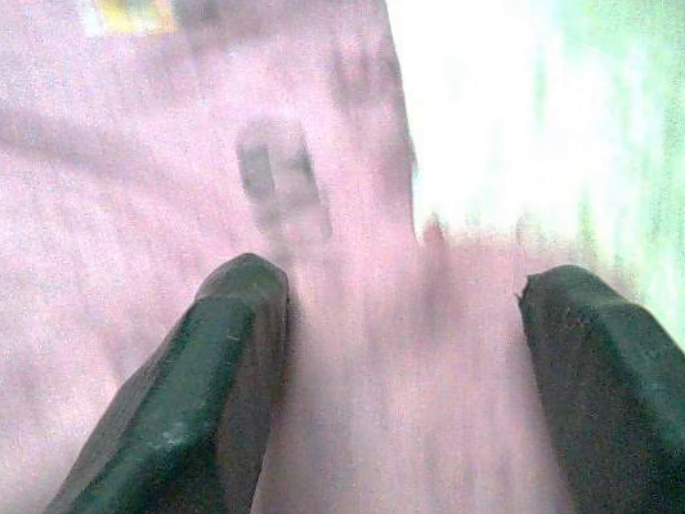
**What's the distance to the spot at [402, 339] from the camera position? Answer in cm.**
About 10.4 cm.

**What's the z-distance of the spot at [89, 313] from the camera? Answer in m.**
0.107 m or so.

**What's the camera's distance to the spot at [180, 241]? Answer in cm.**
Depth: 12.6 cm.

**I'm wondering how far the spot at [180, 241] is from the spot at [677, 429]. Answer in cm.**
It's about 10.4 cm.

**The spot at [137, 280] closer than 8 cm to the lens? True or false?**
False.

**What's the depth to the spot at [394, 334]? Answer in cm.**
Close to 10.4 cm.

